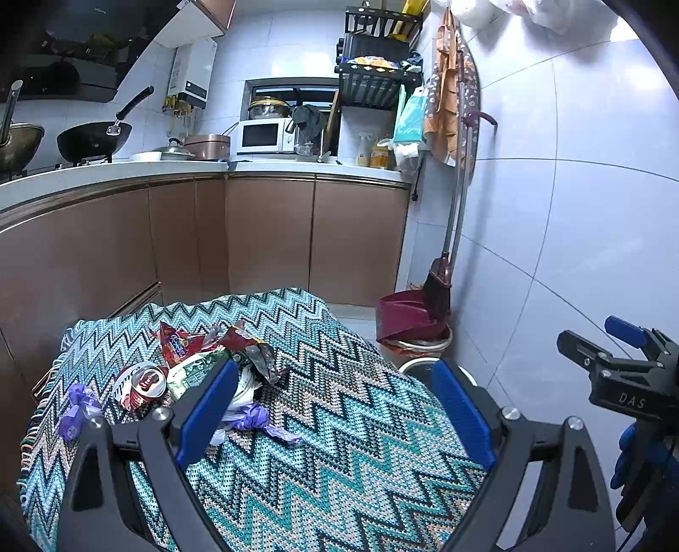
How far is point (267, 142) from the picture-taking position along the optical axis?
1.54 meters

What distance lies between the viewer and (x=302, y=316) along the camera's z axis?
53.9 centimetres

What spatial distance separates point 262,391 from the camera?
33.7 cm

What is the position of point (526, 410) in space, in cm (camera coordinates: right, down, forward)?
(46.6, 30.4, 45.7)

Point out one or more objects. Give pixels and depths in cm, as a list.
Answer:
- purple wrapper (255, 418): 26.2 cm
- zigzag-cloth bench (340, 425): 29.6 cm

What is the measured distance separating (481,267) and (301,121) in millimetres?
1239

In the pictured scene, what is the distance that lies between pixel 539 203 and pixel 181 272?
3.838ft

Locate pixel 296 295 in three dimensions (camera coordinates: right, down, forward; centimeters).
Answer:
(-9.3, 2.3, 61.4)

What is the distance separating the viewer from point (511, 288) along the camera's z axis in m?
0.60

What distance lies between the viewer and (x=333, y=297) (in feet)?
4.62

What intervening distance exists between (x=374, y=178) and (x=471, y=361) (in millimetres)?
891

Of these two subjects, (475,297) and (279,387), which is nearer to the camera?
(279,387)

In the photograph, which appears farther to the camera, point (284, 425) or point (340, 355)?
point (340, 355)

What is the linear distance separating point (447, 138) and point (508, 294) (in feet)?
2.11

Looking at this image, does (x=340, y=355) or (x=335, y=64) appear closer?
(x=340, y=355)

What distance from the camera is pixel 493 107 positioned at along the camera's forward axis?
23.86 inches

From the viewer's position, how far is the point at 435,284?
2.792 ft

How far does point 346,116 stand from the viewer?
1.49 meters
